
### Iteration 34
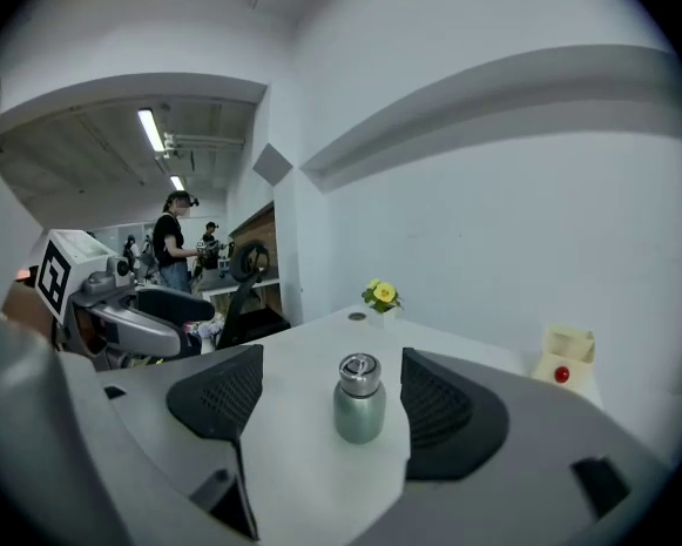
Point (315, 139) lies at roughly 742 mm from the camera.
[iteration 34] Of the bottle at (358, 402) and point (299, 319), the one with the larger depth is point (299, 319).

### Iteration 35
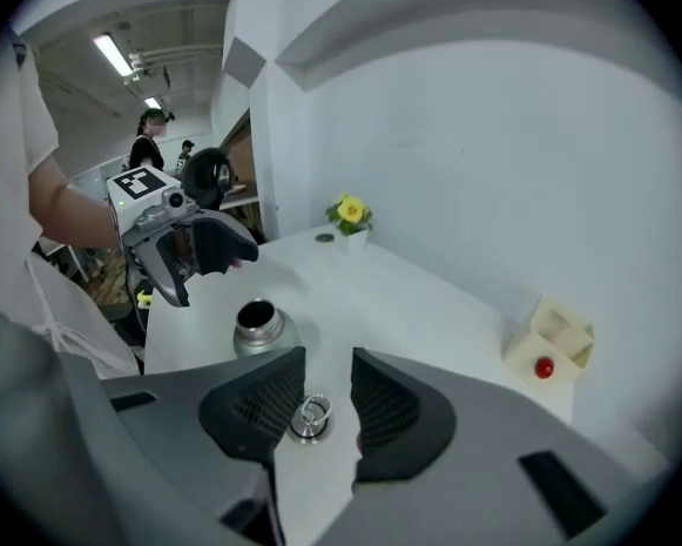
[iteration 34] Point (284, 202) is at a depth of 1059 mm.
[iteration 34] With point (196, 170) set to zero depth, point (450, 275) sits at -2188 mm.
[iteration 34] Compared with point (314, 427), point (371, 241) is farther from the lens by 568 mm.
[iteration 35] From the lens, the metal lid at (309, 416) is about 185 mm away.
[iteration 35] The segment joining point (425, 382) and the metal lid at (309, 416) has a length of 191 mm.
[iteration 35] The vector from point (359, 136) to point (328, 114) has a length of 226 mm.
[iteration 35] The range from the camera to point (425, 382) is 67 mm.
